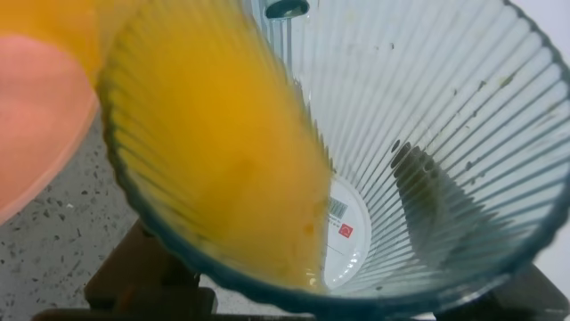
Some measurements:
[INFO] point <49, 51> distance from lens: 9.8 cm
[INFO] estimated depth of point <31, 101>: 9.2 cm
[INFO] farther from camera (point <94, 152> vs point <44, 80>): Point <94, 152>
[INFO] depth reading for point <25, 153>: 8.2 cm
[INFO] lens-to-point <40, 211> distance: 13.8 cm
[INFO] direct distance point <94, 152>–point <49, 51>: 7.9 cm
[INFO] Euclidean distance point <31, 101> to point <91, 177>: 8.0 cm
